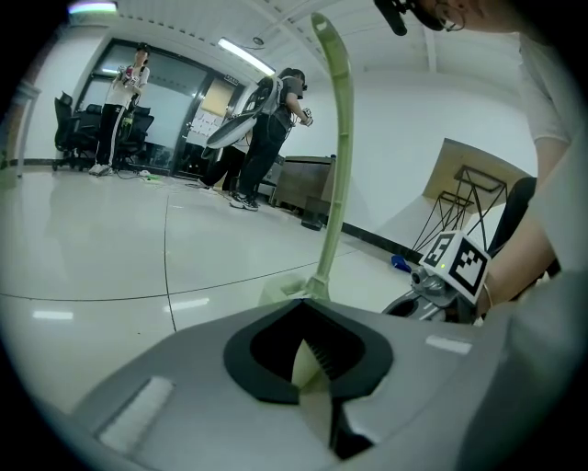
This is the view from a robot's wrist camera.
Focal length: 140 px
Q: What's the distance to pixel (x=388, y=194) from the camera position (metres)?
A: The camera is 1.357 metres from pixel (x=388, y=194).
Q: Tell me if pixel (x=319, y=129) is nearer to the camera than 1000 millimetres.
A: No
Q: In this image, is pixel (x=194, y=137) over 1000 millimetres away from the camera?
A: Yes
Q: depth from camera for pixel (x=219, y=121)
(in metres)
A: The camera is 2.422 metres from pixel (x=219, y=121).
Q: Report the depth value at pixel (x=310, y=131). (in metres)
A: 2.039 metres.
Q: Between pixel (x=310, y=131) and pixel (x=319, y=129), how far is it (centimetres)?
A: They're about 16.4 centimetres apart.
